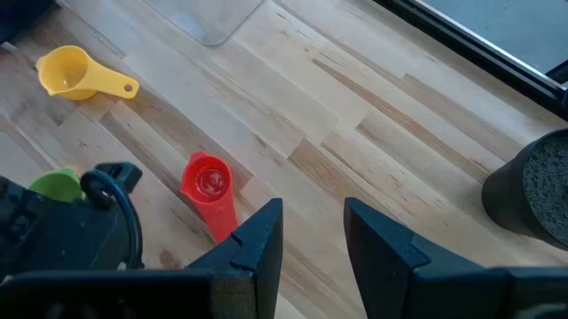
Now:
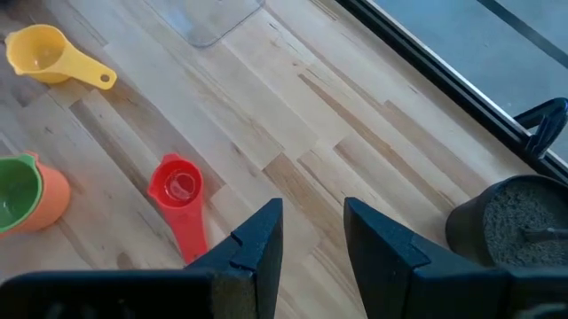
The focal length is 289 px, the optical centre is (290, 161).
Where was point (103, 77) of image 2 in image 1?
[126, 87]
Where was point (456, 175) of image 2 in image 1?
[487, 140]
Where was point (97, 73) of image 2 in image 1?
[120, 84]
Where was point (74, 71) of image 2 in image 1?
[100, 85]
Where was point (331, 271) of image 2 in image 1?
hidden
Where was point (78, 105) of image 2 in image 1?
[107, 117]
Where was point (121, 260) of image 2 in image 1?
[163, 256]
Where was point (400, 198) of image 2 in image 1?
[430, 171]
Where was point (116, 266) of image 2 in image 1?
[159, 262]
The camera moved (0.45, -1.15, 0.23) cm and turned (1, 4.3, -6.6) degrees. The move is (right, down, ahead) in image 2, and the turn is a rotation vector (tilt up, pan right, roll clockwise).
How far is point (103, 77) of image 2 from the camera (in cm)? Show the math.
Match in image 1: (126, 87)
Lens distortion: small
Without the rotation = (126, 87) rotated by (-1, -4.3, 6.6) degrees = (107, 69)
Shift in y = 69 - 77 = -8 px, too small to triangulate
Depth ~ 38.1 cm
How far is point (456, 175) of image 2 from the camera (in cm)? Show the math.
Match in image 1: (487, 140)
Lens distortion: small
Without the rotation = (487, 140) rotated by (-1, -4.3, 6.6) degrees = (457, 166)
Shift in y = 166 - 175 = -9 px, too small to triangulate
Depth ~ 39.3 cm
